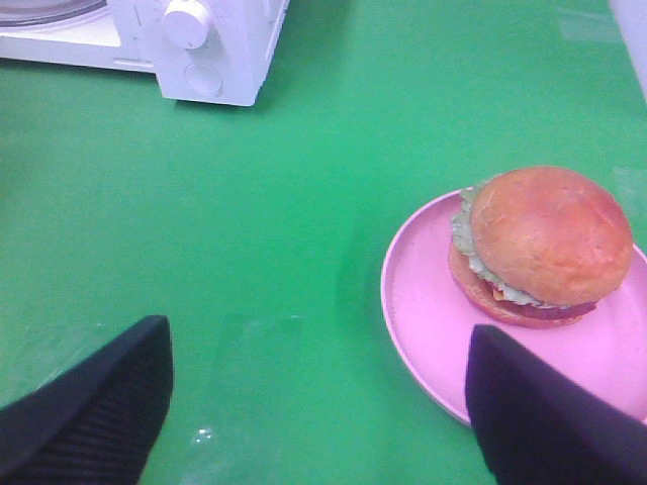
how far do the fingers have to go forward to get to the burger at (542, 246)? About 188 millimetres.
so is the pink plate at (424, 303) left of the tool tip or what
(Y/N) N
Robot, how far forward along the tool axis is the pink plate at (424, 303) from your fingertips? About 231 millimetres along the axis.
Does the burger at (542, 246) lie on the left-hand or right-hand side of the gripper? Hmm, right.
